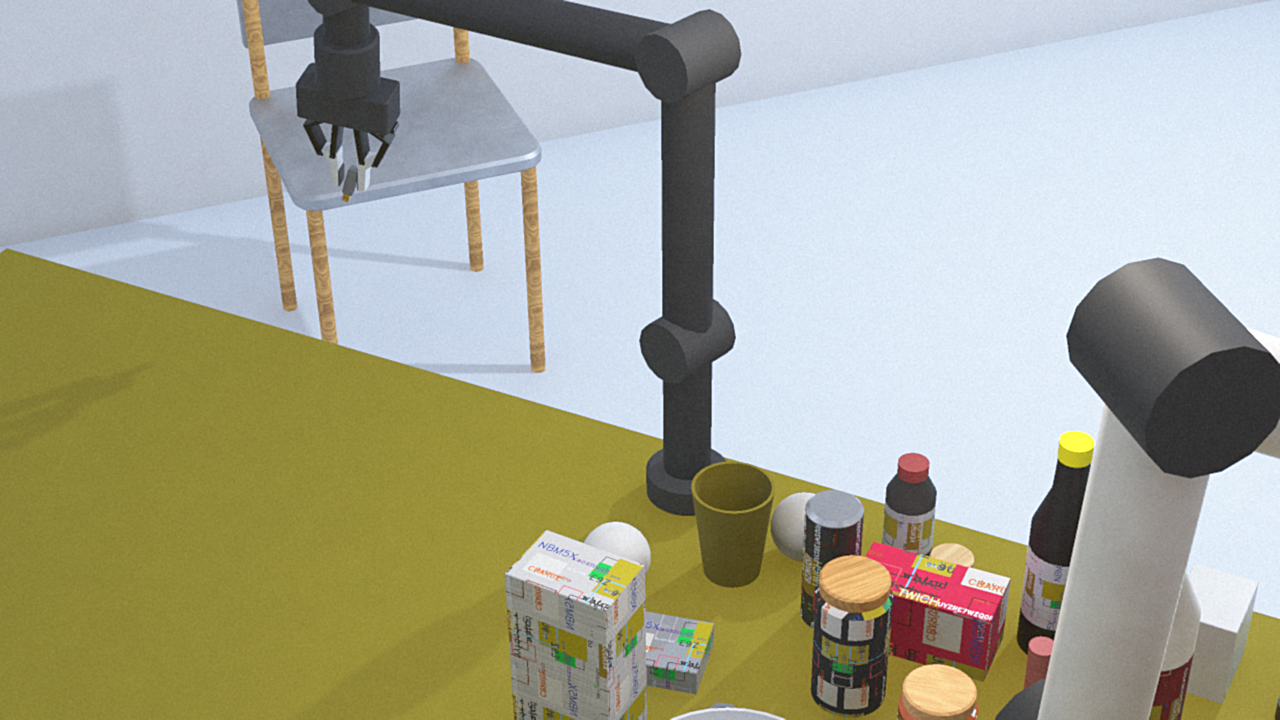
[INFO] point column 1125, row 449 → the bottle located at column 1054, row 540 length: 0.49 m
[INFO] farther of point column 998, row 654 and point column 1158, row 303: point column 998, row 654
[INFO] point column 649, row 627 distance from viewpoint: 1.86 m
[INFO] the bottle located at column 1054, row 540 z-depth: 1.77 m
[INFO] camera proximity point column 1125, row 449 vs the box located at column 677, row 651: point column 1125, row 449
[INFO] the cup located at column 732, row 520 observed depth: 1.88 m
